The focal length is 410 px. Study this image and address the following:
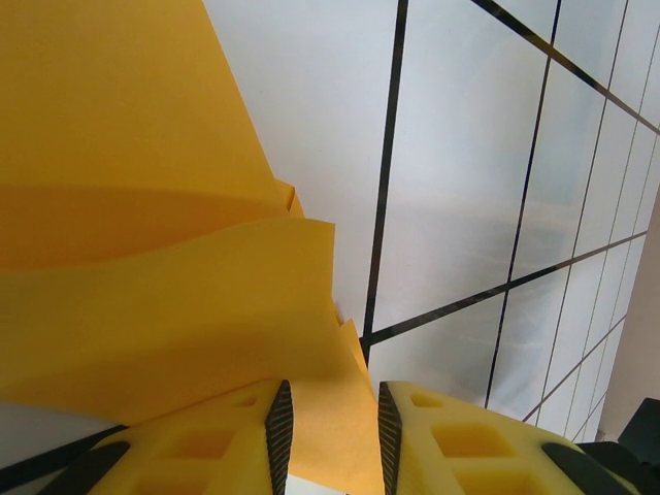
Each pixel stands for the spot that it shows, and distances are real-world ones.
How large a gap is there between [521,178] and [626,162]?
20.5 centimetres

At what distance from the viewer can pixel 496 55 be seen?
0.442 ft

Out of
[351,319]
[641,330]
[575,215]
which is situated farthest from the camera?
[641,330]

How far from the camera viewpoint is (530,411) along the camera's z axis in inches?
10.30

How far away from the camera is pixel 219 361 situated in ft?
0.257

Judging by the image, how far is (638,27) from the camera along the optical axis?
250 mm

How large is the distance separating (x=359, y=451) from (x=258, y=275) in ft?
0.227

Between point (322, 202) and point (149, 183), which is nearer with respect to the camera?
point (149, 183)

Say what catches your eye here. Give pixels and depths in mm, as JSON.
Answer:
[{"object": "layered paper", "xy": [156, 259], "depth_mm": 66}]

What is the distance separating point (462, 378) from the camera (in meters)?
0.171

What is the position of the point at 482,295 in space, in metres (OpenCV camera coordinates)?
(0.064, 0.019, 0.168)

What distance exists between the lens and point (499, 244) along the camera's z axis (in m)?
0.169

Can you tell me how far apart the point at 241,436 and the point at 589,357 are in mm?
399

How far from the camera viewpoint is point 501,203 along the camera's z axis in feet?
0.531

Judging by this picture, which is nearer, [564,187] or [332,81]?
[332,81]

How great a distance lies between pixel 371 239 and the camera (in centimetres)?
10.8

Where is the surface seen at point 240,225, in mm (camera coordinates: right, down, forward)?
(-16, -5, 75)

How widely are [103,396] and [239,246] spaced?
33 millimetres
